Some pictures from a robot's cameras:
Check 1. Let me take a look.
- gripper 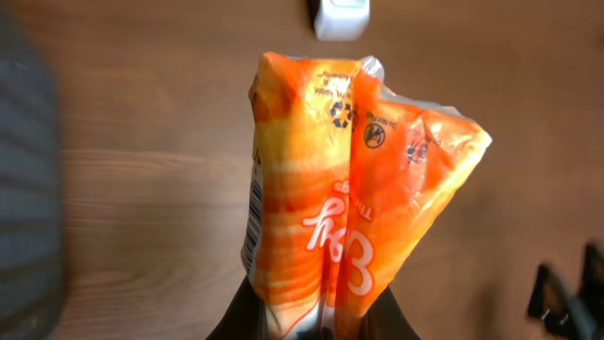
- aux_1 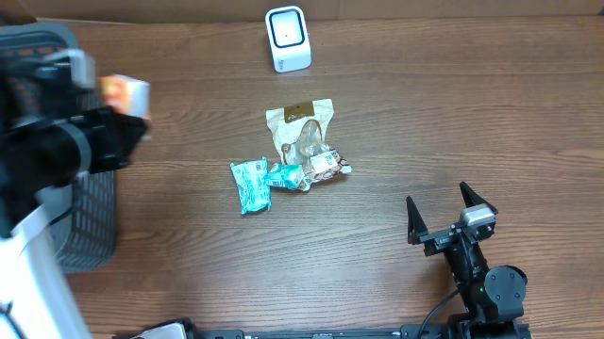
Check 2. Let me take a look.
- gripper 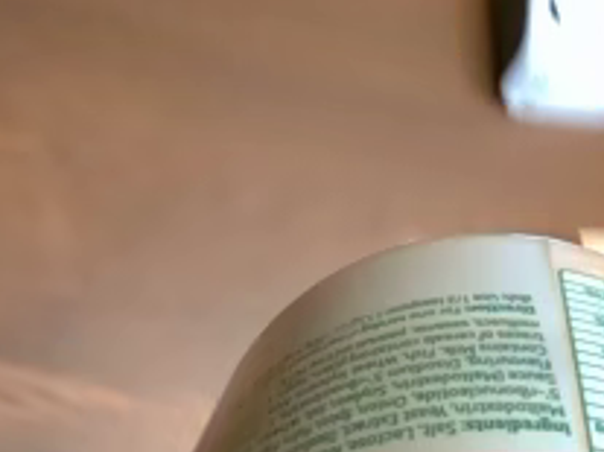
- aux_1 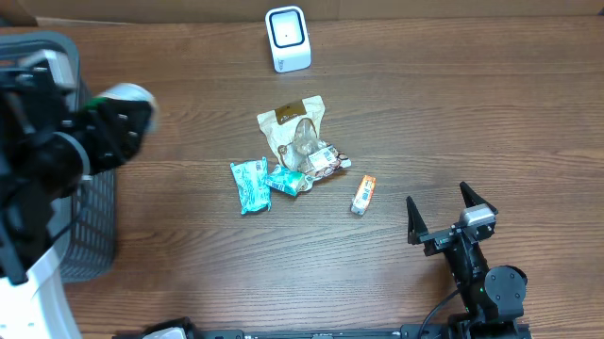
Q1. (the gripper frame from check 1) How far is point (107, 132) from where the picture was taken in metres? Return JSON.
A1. {"result_m": 0.416}

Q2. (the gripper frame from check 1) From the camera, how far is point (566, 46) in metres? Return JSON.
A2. {"result_m": 0.768}

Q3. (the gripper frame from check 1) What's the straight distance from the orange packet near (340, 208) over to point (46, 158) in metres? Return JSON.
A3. {"result_m": 0.444}

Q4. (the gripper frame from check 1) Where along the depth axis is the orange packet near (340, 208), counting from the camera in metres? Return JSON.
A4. {"result_m": 0.060}

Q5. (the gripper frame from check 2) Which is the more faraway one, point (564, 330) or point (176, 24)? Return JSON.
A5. {"result": "point (176, 24)"}

